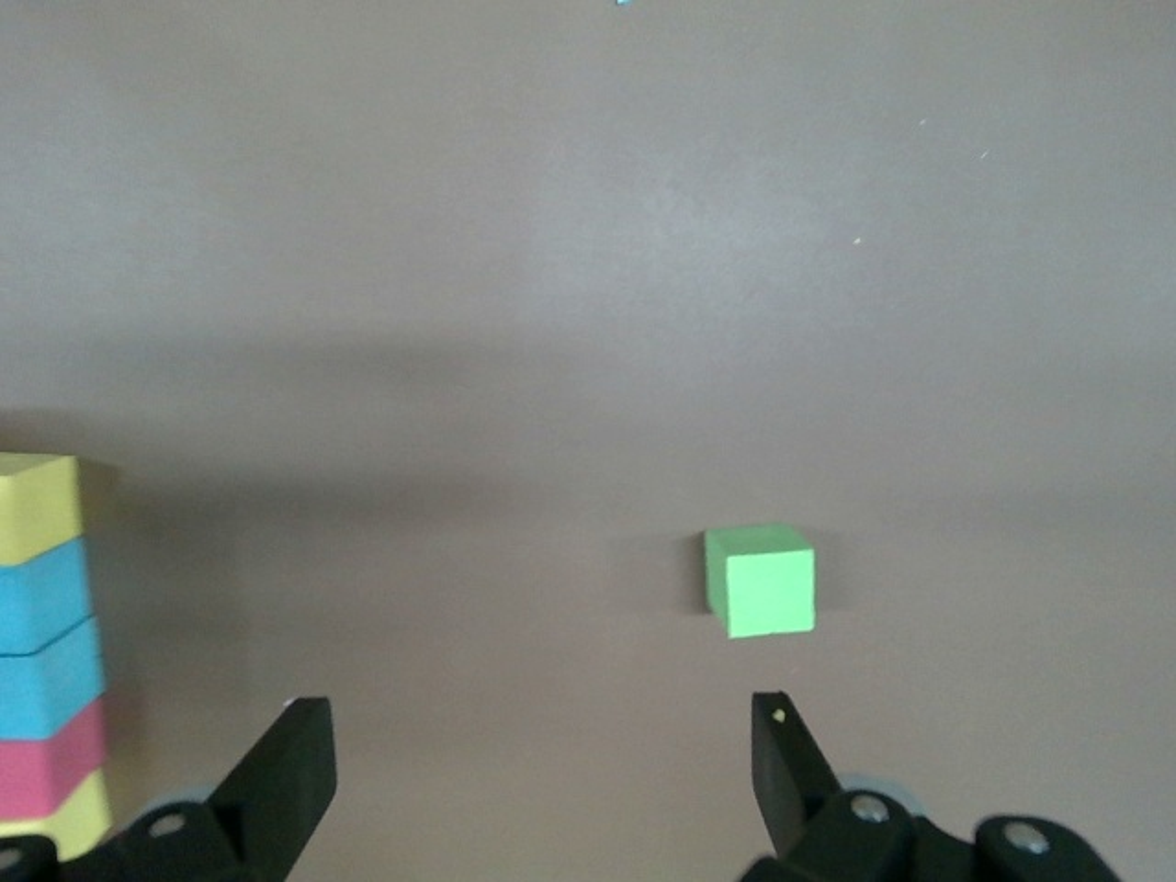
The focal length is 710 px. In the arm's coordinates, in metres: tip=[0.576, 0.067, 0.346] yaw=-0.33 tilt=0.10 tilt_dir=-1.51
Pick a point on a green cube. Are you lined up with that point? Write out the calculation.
Green cube: pixel (761, 568)
Going straight down, the gripper lands at: (553, 428)
Gap right in the picture ≈ 0.136 m
Gap up in the picture ≈ -0.088 m
Picture right, in the arm's axes = (cos(yaw), sin(yaw)) = (cos(-0.33), sin(-0.33)) = (0.946, -0.324)
Picture up, in the arm's axes = (-sin(yaw), cos(yaw)) = (0.324, 0.946)
Move = gap right * picture right + gap up * picture up = 0.136 * (0.946, -0.324) + (-0.088) * (0.324, 0.946) = (0.100, -0.127) m
Target = tip + move = (0.576, 0.067) + (0.100, -0.127) = (0.676, -0.060) m
Distance to move = sqrt(0.100^2 + (-0.127)^2) = 0.162 m
Lined up (within 0.02 m)? 0.162 >= 0.02, so no
